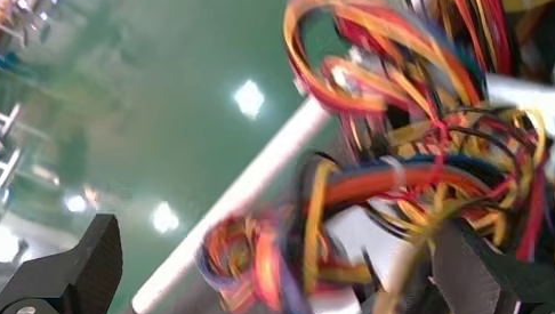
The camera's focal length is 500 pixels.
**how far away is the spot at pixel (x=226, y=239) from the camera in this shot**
Around 339 mm.

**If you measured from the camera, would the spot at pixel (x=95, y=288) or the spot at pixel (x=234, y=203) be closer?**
The spot at pixel (x=95, y=288) is in front.

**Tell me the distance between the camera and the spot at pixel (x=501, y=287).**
118 mm, roughly.

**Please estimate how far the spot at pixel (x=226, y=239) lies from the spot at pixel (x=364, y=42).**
Looks like 157 mm.

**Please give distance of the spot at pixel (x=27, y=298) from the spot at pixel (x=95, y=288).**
They're about 22 mm apart.

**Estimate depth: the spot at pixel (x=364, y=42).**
About 322 mm.

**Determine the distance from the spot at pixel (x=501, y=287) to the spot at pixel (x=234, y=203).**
Best guess: 433 mm.

